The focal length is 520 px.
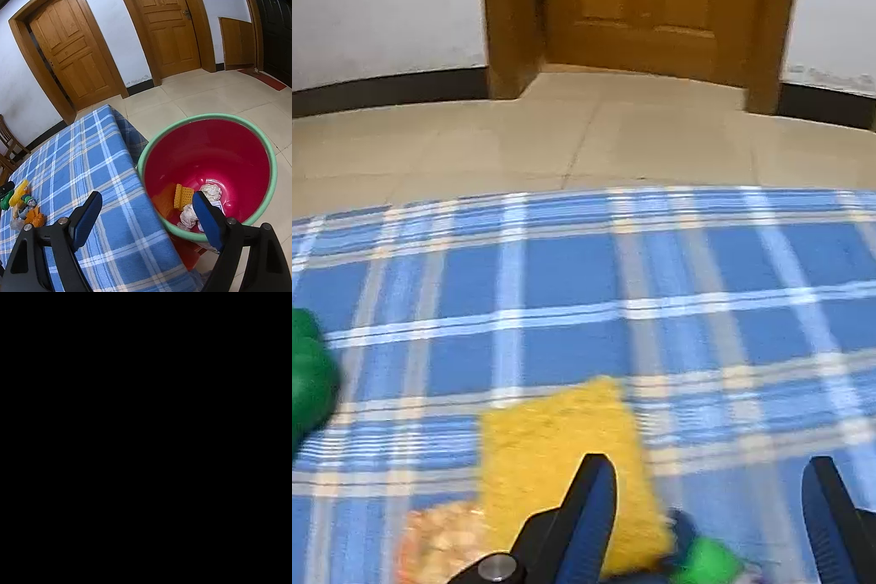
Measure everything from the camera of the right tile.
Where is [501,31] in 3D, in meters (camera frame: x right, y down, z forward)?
(-0.319, -0.866, 1.590)

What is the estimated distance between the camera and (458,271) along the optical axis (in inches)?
11.32

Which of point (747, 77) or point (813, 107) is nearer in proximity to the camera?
point (813, 107)

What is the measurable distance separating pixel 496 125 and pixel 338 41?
79.3 centimetres

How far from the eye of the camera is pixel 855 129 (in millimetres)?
1514

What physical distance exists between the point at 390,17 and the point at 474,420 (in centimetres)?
183.4

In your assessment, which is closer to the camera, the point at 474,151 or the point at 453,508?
the point at 453,508

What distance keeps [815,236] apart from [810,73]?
1455 mm

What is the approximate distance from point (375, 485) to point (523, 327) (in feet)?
0.341

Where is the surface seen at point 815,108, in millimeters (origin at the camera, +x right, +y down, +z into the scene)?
(731, -626, 1522)

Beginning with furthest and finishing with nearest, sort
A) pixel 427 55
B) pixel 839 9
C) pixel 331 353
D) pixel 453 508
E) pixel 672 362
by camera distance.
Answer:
pixel 427 55 > pixel 839 9 > pixel 331 353 > pixel 672 362 > pixel 453 508

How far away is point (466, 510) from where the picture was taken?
169 mm

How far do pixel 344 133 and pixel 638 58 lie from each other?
3.688 feet

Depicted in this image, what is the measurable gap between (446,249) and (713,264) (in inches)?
6.10

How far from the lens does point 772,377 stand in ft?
0.720

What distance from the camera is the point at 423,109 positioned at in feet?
5.802

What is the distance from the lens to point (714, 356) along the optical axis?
0.760 ft

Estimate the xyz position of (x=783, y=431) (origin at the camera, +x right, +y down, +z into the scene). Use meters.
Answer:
(0.082, 0.058, 0.200)

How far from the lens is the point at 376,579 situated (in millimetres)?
171

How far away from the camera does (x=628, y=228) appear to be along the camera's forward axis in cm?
30.2

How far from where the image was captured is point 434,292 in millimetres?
278

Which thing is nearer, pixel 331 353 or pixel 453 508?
pixel 453 508

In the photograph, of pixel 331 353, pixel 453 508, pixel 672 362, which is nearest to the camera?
pixel 453 508
